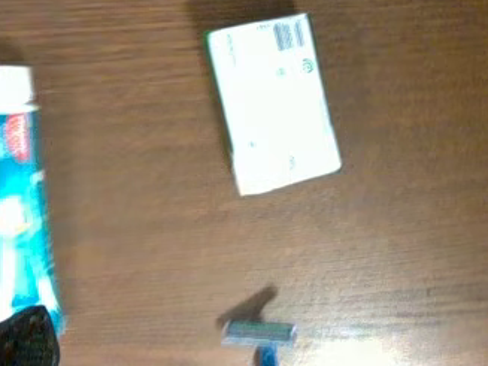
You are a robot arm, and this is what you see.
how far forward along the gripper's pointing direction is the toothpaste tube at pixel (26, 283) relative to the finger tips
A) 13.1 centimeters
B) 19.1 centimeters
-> A
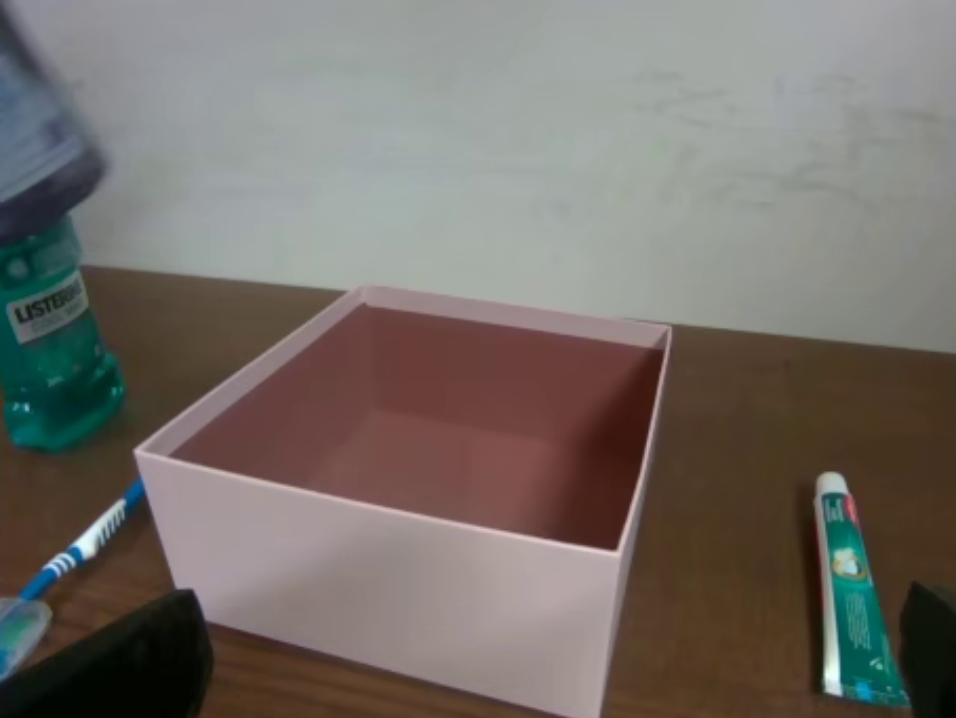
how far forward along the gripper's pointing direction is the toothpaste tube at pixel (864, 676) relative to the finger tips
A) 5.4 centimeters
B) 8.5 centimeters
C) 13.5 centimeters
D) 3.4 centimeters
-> C
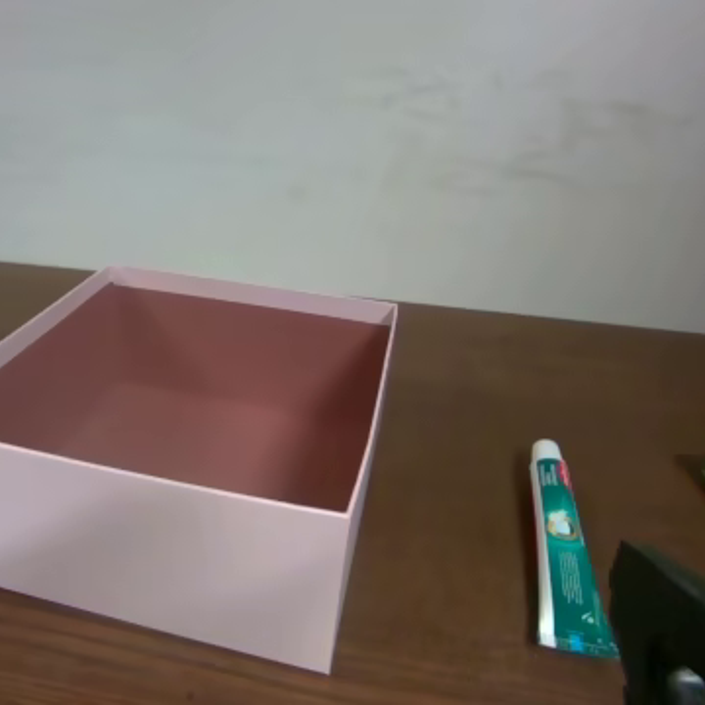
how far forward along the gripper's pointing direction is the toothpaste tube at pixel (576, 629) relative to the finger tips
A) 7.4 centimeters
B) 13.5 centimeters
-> B
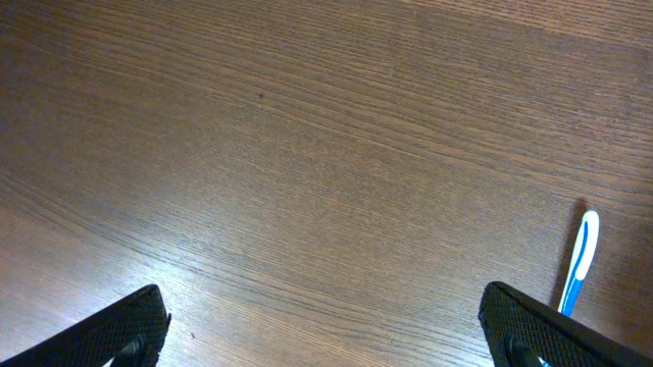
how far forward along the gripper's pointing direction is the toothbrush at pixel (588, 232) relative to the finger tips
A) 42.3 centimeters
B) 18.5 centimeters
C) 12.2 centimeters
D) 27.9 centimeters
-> C
